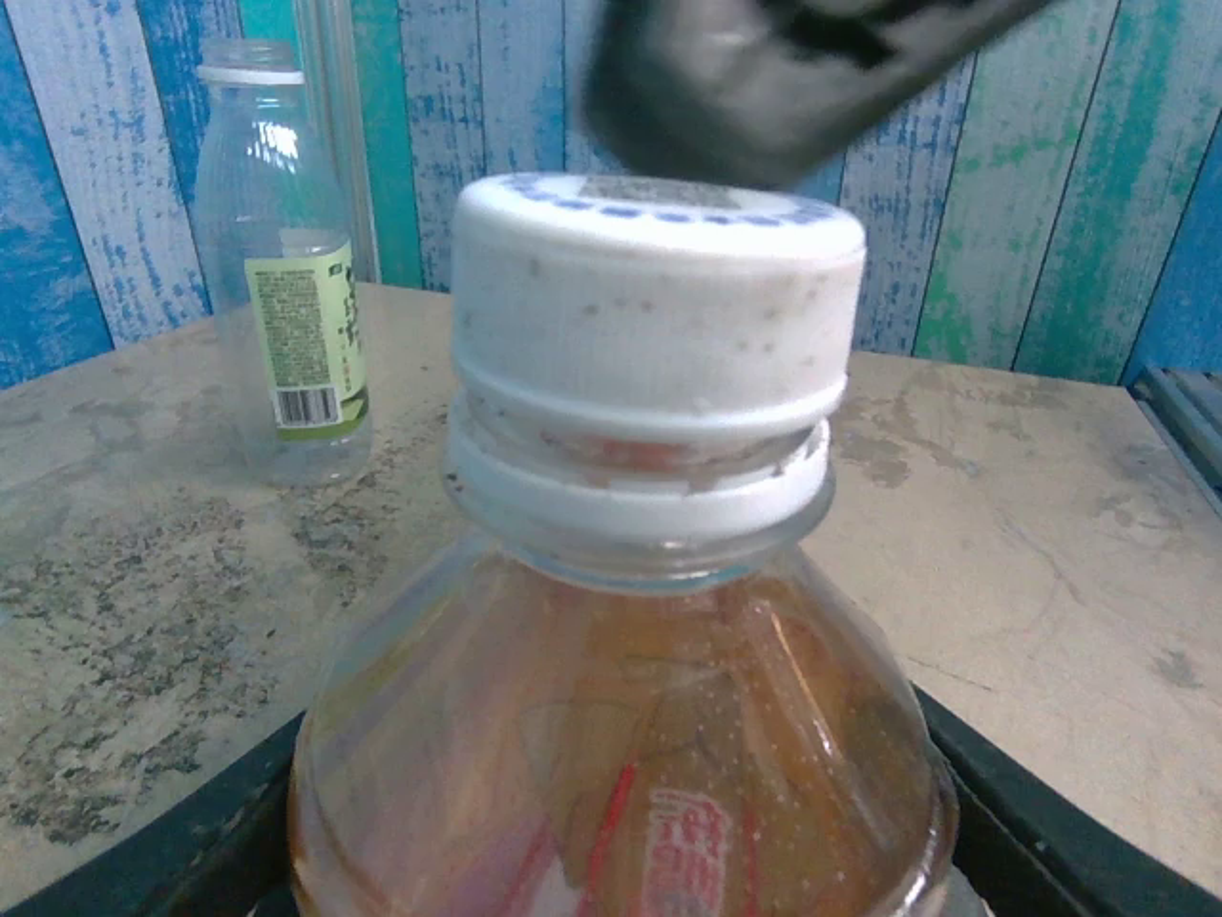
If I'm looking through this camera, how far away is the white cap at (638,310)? 4.4 centimeters
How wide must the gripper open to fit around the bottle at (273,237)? 6.2 centimeters
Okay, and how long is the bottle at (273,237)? 19.6 centimeters
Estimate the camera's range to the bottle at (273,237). 31.6 centimeters
